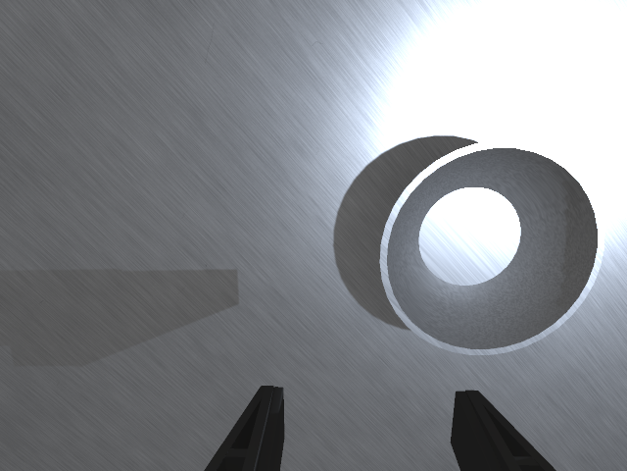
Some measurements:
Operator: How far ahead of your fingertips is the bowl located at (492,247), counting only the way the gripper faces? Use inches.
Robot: Approximately 4.5 inches.
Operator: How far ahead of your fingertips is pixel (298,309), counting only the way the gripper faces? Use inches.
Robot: Approximately 4.5 inches.
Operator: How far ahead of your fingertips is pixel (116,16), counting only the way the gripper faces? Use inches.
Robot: Approximately 4.4 inches.
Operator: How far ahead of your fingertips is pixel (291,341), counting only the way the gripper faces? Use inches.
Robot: Approximately 4.5 inches.
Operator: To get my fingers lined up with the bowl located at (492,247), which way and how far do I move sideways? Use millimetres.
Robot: 69 millimetres to the right, approximately.
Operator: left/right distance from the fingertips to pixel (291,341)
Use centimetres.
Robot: It comes to 2.9 centimetres to the left.
